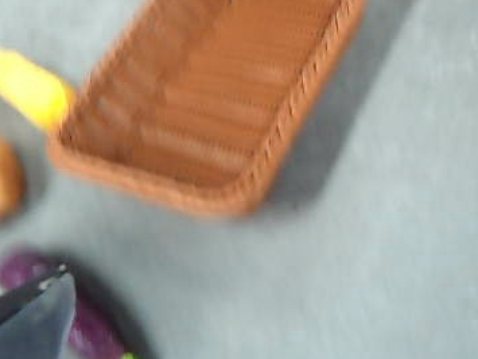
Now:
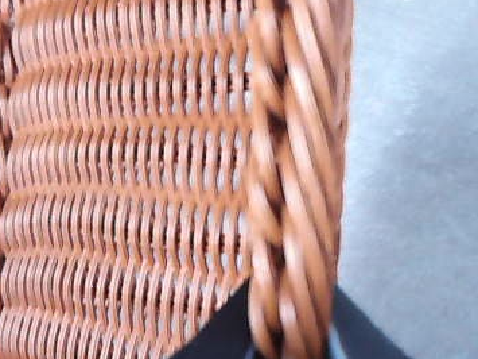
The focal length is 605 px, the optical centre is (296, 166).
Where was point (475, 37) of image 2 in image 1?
out of view
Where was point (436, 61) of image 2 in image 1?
out of view
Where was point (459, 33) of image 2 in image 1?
out of view
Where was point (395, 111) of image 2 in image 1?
out of view
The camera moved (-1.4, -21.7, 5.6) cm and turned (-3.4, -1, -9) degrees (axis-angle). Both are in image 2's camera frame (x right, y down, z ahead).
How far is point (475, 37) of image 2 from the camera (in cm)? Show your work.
Match in image 1: out of view, so can't triangulate
Depth ≈ 58.9 cm
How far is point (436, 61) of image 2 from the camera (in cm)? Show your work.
Match in image 1: out of view, so can't triangulate
Depth ≈ 58.2 cm
